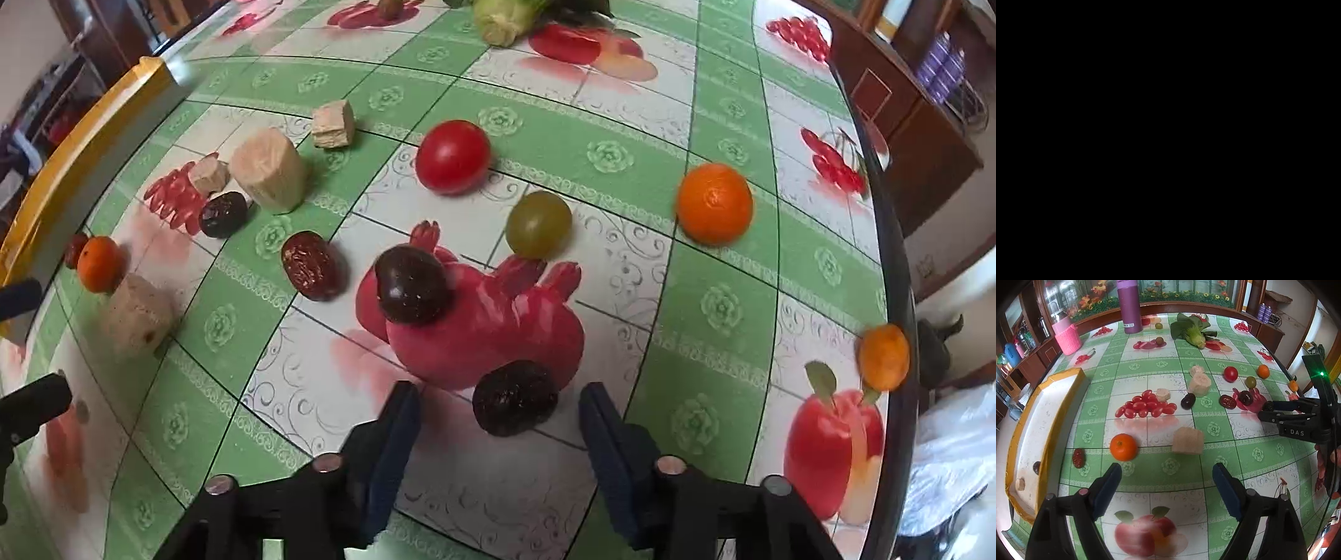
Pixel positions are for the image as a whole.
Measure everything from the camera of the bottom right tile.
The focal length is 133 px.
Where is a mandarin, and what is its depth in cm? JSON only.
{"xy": [1123, 447], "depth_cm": 14.8}
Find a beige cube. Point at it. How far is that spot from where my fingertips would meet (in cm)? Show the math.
Where the fingertips would meet: at (1166, 462), depth ~ 13.1 cm
Beige cube: at (1187, 440), depth ~ 14.6 cm
Ahead = object depth - fingertip depth = 14.6 - 13.1 = 1.5 cm
Right of the fingertips ~ 2.4 cm
Down from the fingertips ~ -2.1 cm
Distance = sqrt(ahead**2 + right**2 + down**2) = sqrt(1.5**2 + 2.4**2 + (-2.1)**2) = 3.5 cm
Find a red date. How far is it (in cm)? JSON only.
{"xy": [1078, 457], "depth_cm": 15.4}
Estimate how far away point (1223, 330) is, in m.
0.36
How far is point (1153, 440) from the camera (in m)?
0.18
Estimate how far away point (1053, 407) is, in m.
0.21
